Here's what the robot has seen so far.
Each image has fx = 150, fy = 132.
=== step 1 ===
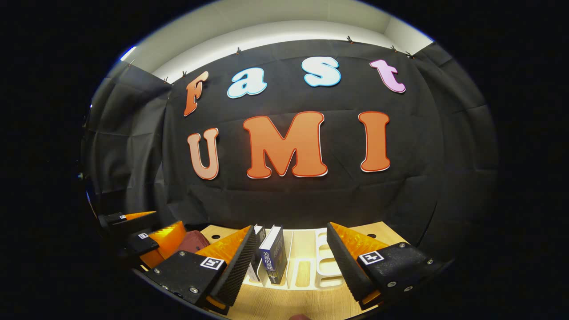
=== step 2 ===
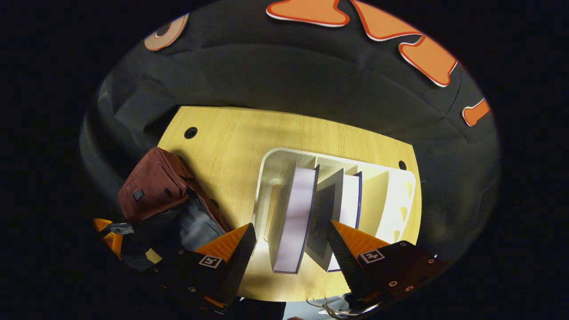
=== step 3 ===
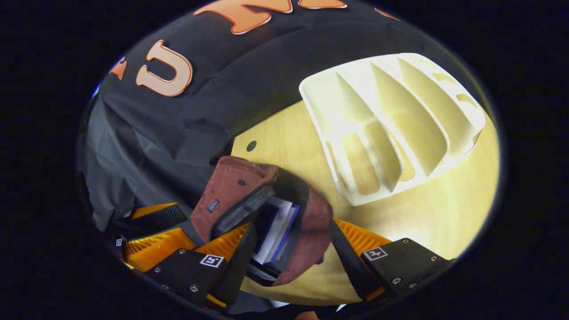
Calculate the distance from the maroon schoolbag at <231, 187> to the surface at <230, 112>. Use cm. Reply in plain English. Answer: Measured point to point, the maroon schoolbag at <231, 187> and the surface at <230, 112> are 35.5 cm apart.
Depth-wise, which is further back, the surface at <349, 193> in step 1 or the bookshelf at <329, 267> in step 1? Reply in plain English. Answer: Of the surface at <349, 193> in step 1 and the bookshelf at <329, 267> in step 1, the one with the larger depth is the surface at <349, 193> in step 1.
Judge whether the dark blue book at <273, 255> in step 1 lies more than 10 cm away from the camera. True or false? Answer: True.
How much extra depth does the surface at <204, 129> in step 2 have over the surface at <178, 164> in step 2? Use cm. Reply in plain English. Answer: From the camera, the surface at <204, 129> in step 2 is more distant than the surface at <178, 164> in step 2 by 11.7 cm.
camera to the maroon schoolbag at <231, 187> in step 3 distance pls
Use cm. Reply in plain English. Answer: The distance between the camera and the maroon schoolbag at <231, 187> in step 3 comes out to 35.5 cm.
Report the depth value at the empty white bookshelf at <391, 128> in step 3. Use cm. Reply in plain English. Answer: The estimated depth of the empty white bookshelf at <391, 128> in step 3 from the camera is 26.2 cm.
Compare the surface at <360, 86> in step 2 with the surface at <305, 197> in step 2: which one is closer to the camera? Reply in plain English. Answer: Out of the surface at <360, 86> in step 2 and the surface at <305, 197> in step 2, closest to the camera is the surface at <305, 197> in step 2.
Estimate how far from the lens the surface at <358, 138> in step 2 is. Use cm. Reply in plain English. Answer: The surface at <358, 138> in step 2 has a depth from the camera of 47.9 cm.
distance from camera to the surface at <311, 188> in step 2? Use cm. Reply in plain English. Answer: Looking through the camera, the surface at <311, 188> in step 2 is about 16.5 cm away.
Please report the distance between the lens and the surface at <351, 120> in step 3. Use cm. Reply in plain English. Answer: The surface at <351, 120> in step 3 appears at a camera distance of 32.0 cm.
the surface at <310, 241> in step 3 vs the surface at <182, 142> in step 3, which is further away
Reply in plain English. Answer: In terms of distance to the camera, between the surface at <310, 241> in step 3 and the surface at <182, 142> in step 3 the larger belongs to the surface at <182, 142> in step 3.
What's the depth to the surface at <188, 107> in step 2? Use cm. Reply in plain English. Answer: From the lens, the surface at <188, 107> in step 2 is about 45.5 cm away.
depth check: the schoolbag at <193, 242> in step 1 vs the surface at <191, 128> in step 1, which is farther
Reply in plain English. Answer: Ranking the schoolbag at <193, 242> in step 1 and the surface at <191, 128> in step 1 by depth, the farther comes out as the surface at <191, 128> in step 1.
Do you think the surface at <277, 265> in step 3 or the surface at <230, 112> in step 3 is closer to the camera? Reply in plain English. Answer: Of the surface at <277, 265> in step 3 and the surface at <230, 112> in step 3, nearest the camera position is the surface at <277, 265> in step 3.
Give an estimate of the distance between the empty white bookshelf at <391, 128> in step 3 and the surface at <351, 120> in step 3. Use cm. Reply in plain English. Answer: Measured point to point, the empty white bookshelf at <391, 128> in step 3 and the surface at <351, 120> in step 3 are 10.7 cm apart.
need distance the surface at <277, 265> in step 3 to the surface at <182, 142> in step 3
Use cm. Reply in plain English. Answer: The Euclidean distance from the surface at <277, 265> in step 3 to the surface at <182, 142> in step 3 measures 68.2 cm.
